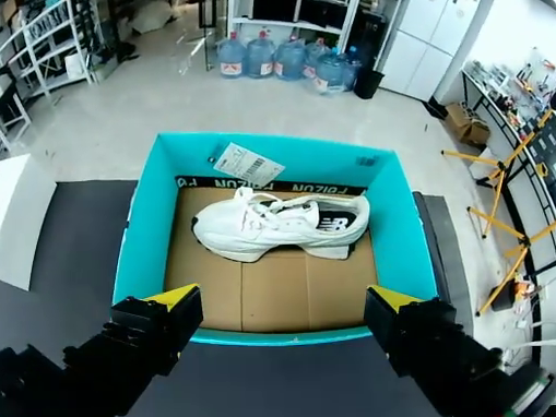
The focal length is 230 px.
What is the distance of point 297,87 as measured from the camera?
2.020 meters

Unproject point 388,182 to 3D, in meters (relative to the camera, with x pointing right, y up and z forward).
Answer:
(0.198, 0.046, 0.378)

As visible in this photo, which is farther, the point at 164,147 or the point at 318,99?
the point at 318,99

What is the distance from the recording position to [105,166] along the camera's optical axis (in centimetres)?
135.7

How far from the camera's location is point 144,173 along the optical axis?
0.921ft

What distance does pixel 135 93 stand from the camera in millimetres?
1820

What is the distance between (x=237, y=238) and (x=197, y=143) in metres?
0.164

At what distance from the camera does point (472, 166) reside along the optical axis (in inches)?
69.78

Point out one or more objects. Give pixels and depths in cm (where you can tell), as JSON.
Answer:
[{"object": "white paper tag", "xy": [247, 163], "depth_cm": 38.4}, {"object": "open teal cardboard shoebox", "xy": [141, 231], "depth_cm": 27.4}, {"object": "white lace-up low-top shoe", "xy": [281, 225]}]

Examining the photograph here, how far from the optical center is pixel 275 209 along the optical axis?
34.9cm

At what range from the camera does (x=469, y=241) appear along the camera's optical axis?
1380 millimetres

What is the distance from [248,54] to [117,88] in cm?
155.7

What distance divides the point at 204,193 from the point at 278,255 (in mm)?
190

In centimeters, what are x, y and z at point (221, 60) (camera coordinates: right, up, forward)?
(-55.5, 141.5, 182.1)

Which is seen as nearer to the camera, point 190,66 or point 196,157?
point 196,157

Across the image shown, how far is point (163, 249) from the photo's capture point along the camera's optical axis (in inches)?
13.94

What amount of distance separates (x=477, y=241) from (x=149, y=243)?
86.26 inches

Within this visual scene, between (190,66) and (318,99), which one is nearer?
(318,99)
